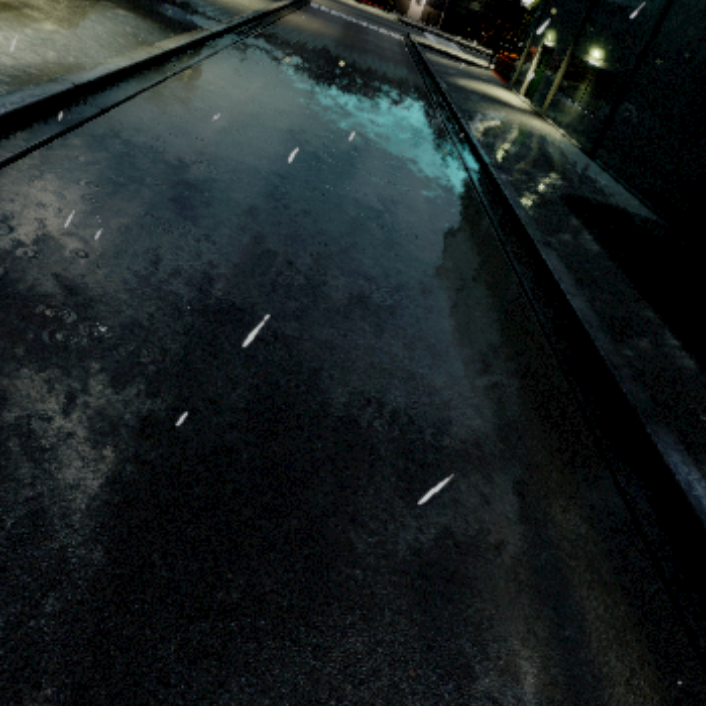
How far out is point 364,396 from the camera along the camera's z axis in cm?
560

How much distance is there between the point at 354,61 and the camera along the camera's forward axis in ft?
86.0

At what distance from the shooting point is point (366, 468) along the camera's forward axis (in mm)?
4728

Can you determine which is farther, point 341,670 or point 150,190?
point 150,190

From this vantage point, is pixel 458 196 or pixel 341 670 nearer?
pixel 341 670

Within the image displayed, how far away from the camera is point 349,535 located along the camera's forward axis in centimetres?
407

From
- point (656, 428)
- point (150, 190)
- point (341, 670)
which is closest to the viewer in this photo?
point (341, 670)

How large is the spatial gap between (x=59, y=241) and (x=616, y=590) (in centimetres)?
569

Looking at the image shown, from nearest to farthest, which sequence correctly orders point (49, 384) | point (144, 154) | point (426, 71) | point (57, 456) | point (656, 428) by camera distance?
point (57, 456), point (49, 384), point (656, 428), point (144, 154), point (426, 71)

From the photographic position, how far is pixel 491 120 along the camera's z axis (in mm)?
25777

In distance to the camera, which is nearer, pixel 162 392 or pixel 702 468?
pixel 162 392

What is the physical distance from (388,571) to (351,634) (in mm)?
571

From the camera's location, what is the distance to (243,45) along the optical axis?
2050 cm

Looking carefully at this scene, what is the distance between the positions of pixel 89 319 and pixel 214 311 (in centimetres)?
116

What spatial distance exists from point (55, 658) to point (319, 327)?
163 inches

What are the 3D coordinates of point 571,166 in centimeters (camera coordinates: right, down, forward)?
(662, -553, 2057)

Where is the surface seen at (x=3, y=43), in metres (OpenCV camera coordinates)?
(-6.22, -5.41, 12.08)

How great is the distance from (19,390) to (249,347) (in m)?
1.95

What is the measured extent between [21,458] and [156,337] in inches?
70.5

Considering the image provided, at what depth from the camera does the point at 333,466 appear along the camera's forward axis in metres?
4.63

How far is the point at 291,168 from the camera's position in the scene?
35.8 feet

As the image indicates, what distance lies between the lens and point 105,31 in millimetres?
15695

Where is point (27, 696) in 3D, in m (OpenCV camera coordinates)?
(-1.41, 1.49, 2.60)
